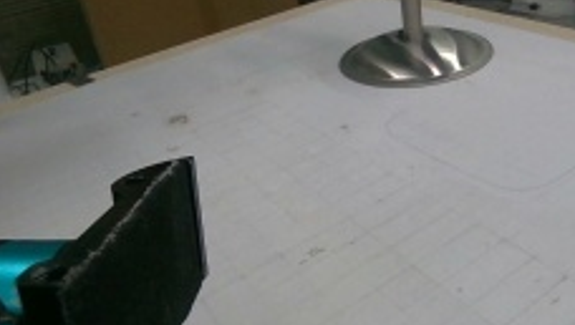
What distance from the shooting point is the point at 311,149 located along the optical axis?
0.404 meters

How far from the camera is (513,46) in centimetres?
50.0

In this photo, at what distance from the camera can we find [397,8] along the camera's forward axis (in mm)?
667

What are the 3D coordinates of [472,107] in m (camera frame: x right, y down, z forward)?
(0.145, -0.044, 0.413)

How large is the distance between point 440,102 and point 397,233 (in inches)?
6.55

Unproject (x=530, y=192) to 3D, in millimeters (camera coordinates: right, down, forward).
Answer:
(144, 18, 307)

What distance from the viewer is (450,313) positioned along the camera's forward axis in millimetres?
246

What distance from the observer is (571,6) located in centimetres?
238.7

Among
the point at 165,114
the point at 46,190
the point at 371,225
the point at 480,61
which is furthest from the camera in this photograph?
the point at 165,114

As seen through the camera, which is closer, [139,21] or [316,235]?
[316,235]

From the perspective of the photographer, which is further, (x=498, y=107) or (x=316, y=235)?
(x=498, y=107)

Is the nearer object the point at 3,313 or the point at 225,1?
the point at 3,313

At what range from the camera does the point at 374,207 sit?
0.327 meters

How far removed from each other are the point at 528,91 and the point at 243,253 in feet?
0.852

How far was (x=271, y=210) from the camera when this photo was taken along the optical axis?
349mm

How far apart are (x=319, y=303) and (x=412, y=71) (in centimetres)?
27.4

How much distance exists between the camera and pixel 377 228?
0.311 metres

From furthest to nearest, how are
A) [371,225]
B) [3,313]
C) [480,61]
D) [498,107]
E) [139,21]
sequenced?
[139,21], [480,61], [498,107], [371,225], [3,313]

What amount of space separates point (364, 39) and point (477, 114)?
0.730 ft

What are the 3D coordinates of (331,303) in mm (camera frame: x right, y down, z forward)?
(22, 69, 268)

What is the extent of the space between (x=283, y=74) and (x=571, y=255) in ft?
1.149

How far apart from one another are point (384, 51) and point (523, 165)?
0.227 metres

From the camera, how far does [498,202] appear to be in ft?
1.005
